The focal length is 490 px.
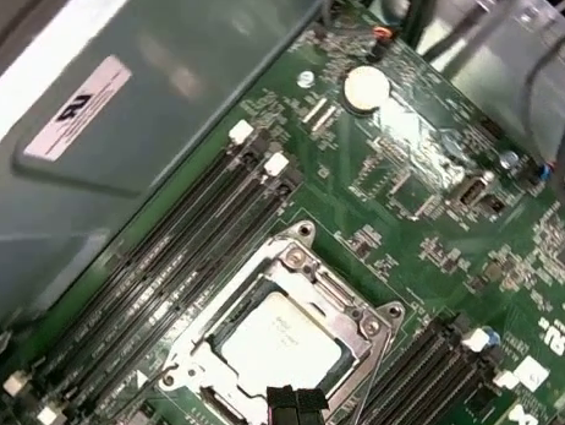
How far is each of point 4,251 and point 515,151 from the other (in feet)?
0.702

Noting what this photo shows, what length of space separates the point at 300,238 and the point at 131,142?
93 mm

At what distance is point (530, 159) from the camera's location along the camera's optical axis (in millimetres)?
226

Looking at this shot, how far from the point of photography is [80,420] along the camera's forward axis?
0.695 feet

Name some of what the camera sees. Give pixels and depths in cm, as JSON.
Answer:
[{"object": "cpu cover", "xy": [351, 309], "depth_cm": 22.1}]

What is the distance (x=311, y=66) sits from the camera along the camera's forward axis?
0.226m

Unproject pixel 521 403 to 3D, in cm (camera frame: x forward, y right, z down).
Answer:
(22.5, 11.1, 8.9)

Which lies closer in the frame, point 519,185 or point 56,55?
point 56,55

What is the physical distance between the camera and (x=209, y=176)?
0.219 meters

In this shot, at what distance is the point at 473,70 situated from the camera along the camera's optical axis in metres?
0.242

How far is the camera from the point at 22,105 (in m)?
0.076

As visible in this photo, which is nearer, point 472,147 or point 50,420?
point 50,420

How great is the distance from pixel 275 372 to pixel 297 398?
72 millimetres

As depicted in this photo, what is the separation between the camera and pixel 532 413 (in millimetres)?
225

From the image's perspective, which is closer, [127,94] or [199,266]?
[127,94]

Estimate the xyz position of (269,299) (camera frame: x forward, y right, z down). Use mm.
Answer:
(215, -6, 39)

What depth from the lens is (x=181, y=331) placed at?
0.726 feet

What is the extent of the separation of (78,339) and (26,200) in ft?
0.378
